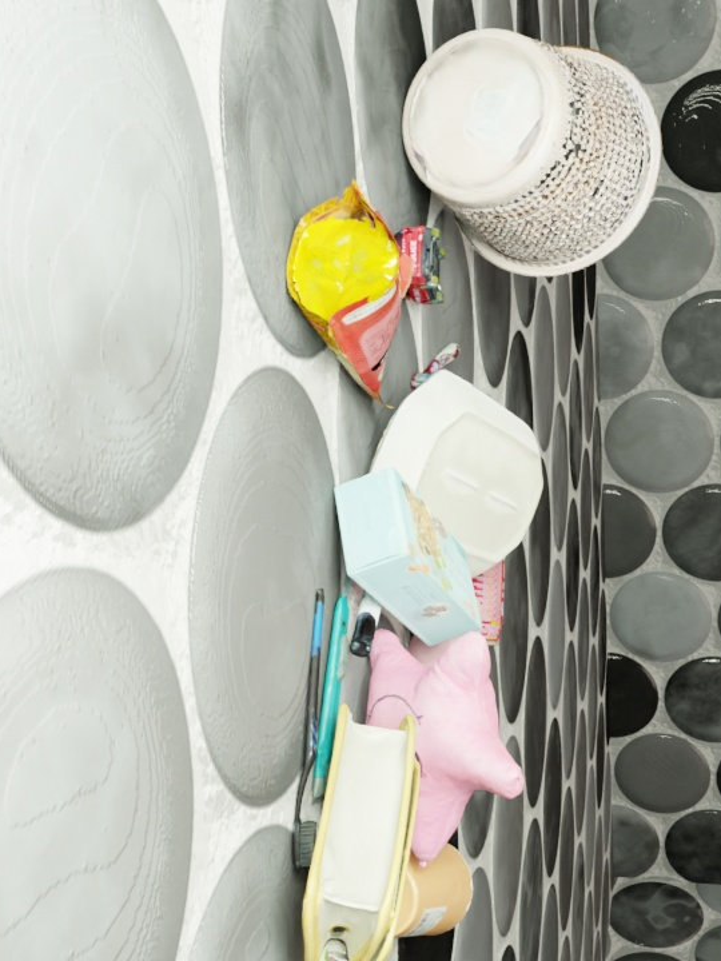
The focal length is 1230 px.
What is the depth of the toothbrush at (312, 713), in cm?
83.2
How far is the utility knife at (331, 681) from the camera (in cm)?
88.6
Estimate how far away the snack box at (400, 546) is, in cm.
94.1
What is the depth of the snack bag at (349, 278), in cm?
88.6
